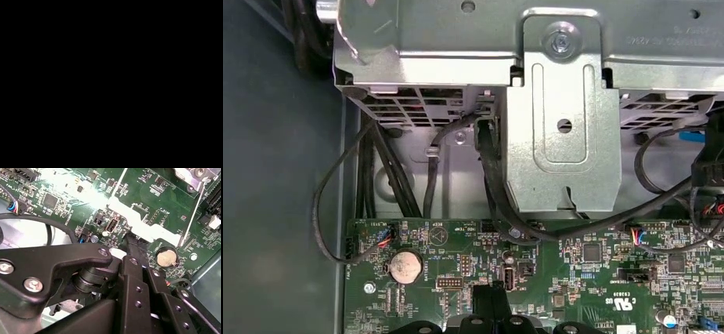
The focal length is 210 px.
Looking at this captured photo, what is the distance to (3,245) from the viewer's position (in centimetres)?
23.4

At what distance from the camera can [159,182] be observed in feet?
0.57

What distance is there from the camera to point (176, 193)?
0.18m

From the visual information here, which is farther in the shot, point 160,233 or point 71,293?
point 160,233

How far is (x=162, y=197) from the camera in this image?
18.0 cm

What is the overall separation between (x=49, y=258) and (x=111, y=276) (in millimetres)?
39

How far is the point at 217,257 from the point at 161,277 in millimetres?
103

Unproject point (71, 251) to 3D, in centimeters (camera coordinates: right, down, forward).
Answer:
(-1.9, 0.0, 10.2)

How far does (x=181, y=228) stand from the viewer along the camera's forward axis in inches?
7.58

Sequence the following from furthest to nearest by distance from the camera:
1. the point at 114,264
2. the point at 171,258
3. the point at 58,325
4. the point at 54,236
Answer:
the point at 54,236, the point at 171,258, the point at 114,264, the point at 58,325

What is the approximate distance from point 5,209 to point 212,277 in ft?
0.71

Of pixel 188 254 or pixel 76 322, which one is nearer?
pixel 76 322

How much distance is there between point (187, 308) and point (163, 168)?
0.375 feet

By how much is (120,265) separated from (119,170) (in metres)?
0.09

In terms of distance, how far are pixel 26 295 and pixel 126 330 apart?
3.4 cm

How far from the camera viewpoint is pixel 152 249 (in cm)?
20.7

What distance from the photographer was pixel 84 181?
179 millimetres

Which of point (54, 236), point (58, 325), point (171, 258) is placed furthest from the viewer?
point (54, 236)

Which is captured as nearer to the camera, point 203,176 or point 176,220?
point 203,176

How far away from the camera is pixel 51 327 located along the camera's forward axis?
63 mm

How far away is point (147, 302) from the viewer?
3.42 inches

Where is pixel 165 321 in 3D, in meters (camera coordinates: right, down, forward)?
(0.024, 0.031, 0.087)

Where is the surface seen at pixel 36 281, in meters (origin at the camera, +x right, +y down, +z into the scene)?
(-0.026, 0.011, 0.073)
